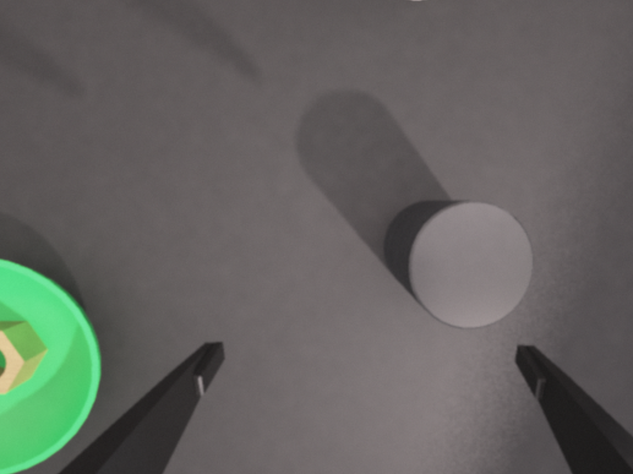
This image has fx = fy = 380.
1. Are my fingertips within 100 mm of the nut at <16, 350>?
no
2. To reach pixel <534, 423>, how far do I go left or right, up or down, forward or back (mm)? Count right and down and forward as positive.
109, 132, 106
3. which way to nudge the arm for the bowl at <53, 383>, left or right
left
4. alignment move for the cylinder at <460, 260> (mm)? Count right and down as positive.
39, -6
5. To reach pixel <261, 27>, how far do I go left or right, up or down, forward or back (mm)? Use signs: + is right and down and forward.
-61, -111, 140
